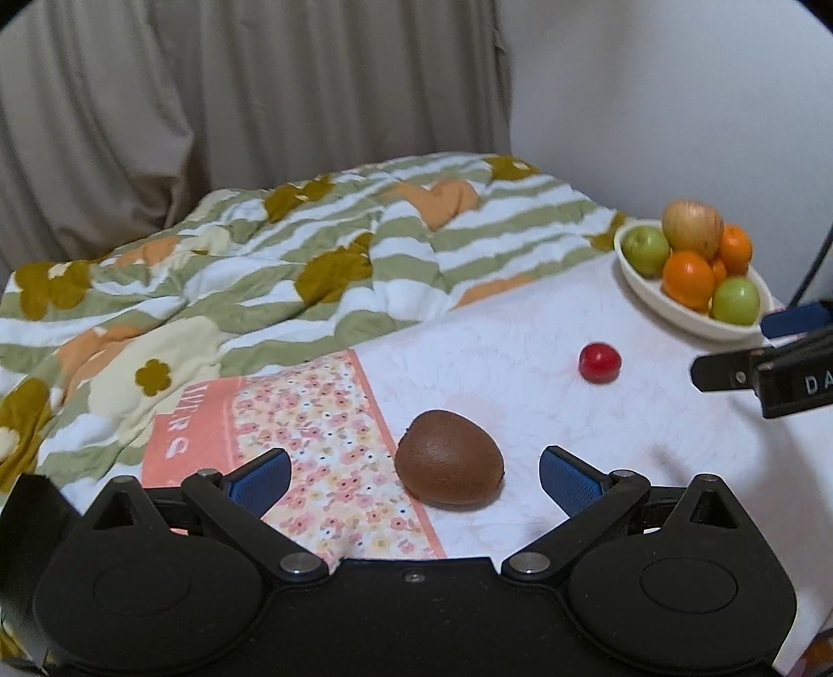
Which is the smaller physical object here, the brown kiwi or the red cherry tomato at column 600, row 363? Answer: the red cherry tomato
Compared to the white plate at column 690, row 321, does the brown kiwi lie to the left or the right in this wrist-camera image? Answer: left
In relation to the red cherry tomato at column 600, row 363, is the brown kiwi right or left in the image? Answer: left
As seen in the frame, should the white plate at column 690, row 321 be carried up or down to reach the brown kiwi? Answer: down
